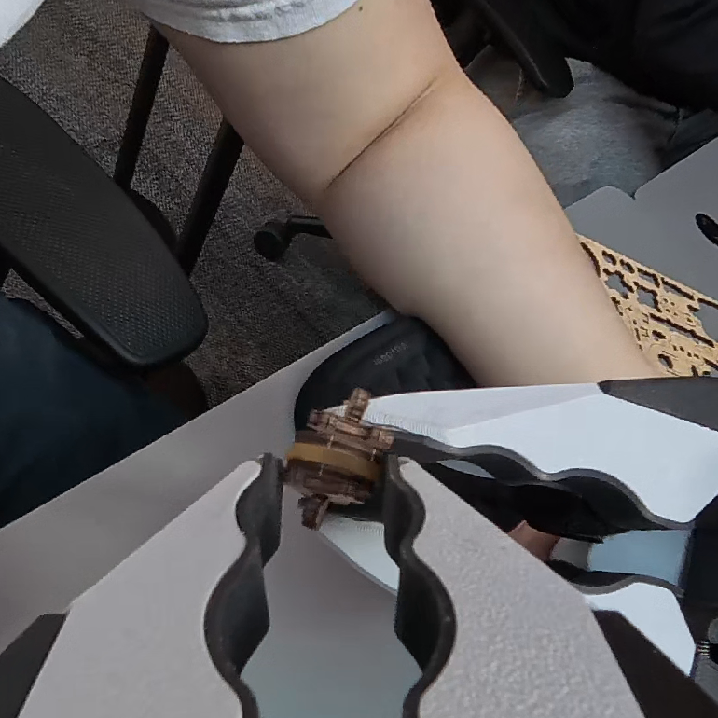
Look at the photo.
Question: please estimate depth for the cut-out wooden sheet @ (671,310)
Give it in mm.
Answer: approx. 519 millimetres

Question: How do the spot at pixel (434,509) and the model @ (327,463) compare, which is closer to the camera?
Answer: the spot at pixel (434,509)

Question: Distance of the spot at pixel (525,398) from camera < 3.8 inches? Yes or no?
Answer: no

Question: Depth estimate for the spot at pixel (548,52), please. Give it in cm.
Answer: approx. 104.6 centimetres

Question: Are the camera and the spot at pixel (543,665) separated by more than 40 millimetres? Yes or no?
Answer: yes

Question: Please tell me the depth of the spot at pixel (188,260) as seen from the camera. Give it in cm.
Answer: approx. 97.9 centimetres

